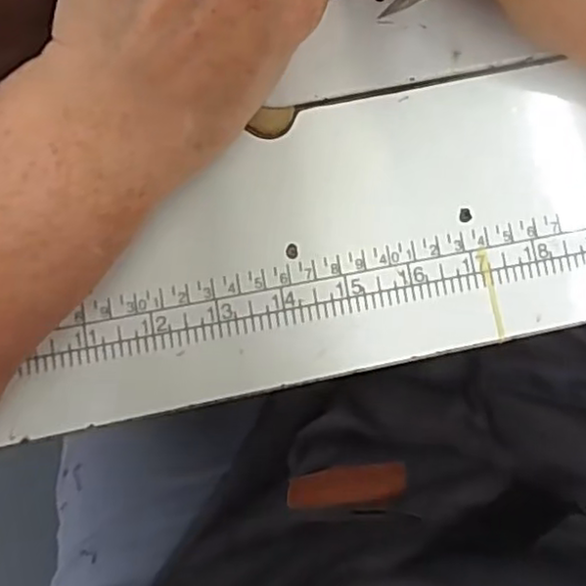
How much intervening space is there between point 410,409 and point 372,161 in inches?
9.55

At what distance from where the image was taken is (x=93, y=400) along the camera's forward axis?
0.28 m

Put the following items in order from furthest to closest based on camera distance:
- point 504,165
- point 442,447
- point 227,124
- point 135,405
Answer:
point 442,447
point 135,405
point 504,165
point 227,124

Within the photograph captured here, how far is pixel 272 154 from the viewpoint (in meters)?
0.27

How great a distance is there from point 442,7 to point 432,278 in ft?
0.37

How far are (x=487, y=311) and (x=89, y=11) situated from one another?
176 mm

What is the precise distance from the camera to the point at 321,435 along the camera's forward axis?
473 millimetres

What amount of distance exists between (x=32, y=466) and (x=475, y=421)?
29.7 centimetres

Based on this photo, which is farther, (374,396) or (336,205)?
(374,396)

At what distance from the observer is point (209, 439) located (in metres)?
0.48

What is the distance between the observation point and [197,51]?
0.21 m

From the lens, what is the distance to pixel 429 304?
0.26 metres

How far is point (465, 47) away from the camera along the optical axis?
0.836 ft

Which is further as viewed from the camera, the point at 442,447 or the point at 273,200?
the point at 442,447

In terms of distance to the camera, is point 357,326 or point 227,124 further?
point 357,326

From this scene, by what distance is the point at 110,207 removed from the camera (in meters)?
0.22

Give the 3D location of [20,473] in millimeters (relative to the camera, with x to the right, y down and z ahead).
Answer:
(-174, 112, 507)

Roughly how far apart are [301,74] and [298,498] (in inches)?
10.09

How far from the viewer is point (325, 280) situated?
266 mm

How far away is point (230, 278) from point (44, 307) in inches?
2.57

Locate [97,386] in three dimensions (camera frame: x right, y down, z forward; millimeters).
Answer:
(-71, 32, 279)

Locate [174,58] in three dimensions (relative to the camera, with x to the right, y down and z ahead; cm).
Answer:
(-3.7, -7.4, 20.7)

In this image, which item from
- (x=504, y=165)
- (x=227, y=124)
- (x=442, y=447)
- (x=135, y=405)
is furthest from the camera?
(x=442, y=447)
